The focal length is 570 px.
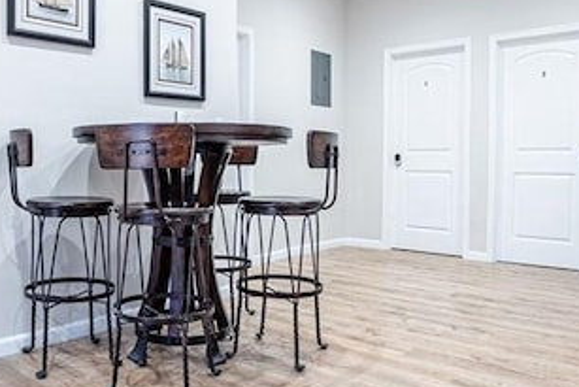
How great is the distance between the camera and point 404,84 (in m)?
6.05

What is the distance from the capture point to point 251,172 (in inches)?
185

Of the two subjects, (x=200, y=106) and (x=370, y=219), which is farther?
(x=370, y=219)

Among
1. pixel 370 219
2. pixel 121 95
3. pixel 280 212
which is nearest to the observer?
pixel 280 212

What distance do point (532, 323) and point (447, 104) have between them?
2875 mm

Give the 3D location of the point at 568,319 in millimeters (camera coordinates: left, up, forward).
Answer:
(-1575, -723, 3550)

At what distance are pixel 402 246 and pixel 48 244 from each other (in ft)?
13.6

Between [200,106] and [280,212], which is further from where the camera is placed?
[200,106]

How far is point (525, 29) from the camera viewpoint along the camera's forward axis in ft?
17.6

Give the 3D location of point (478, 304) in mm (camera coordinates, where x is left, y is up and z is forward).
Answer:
(-1171, -705, 3847)

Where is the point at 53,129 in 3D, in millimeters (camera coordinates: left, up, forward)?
(1182, 321, 2706)

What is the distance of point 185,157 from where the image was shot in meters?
1.98

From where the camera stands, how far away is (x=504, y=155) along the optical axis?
5.55 m

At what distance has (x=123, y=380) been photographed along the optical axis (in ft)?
7.53

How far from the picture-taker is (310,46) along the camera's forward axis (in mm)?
5726

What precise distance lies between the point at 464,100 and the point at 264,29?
6.74ft

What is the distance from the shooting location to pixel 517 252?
18.2ft

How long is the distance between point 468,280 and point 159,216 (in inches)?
125

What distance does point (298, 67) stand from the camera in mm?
5546

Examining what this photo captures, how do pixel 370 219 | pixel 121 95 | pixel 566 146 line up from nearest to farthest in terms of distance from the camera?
pixel 121 95, pixel 566 146, pixel 370 219

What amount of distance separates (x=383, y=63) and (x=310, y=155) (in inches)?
148

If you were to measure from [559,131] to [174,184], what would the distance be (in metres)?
3.95
